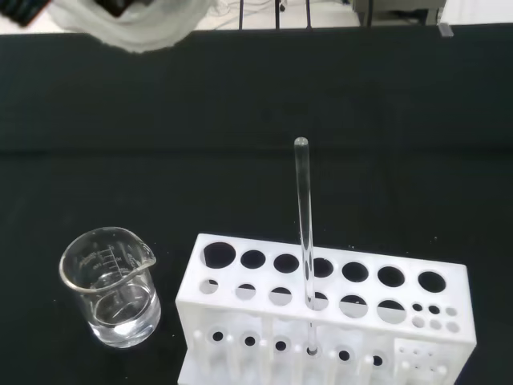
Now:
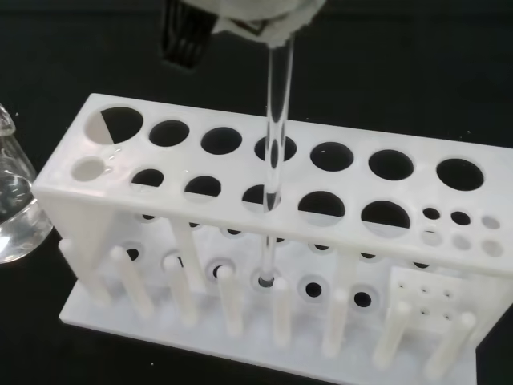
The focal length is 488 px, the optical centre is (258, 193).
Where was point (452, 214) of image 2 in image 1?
[429, 307]
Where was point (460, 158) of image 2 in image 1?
[431, 271]
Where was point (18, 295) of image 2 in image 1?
[145, 368]
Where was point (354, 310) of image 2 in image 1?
[372, 368]
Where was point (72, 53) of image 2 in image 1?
[149, 184]
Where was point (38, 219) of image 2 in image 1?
[153, 314]
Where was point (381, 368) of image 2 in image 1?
out of view
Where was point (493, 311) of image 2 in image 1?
[458, 364]
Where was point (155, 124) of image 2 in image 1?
[243, 253]
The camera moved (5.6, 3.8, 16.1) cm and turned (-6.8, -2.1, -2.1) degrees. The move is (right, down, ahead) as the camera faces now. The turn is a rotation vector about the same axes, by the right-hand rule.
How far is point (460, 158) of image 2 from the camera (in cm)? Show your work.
In image 1: (431, 271)
Lens distortion: small
Without the rotation = (431, 271) rotated by (6.8, 2.1, 2.1) degrees = (447, 220)
Parallax in y = 220 - 158 = 62 px
Pixels from centre = 220 - 193 = 27 px
Depth = (focal length × move down - pixels from centre × move ahead) / parallax = (488 × 3.8 - 27 × 16.1) / 62 = (1854.4 - 434.7) / 62 = 1419.7 / 62 = 22.9 cm
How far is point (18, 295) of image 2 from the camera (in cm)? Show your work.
In image 1: (145, 368)
Lens distortion: small
Without the rotation = (145, 368) rotated by (6.8, 2.1, 2.1) degrees = (162, 300)
Parallax in x = 162 - 18 = 144 px
Pixels from centre = 162 - 258 = -96 px
Depth = (focal length × move right - pixels from centre × move ahead) / parallax = (488 × 5.6 - (-96) × 16.1) / 144 = (2732.8 - (-1545.6)) / 144 = 4278.4 / 144 = 29.7 cm
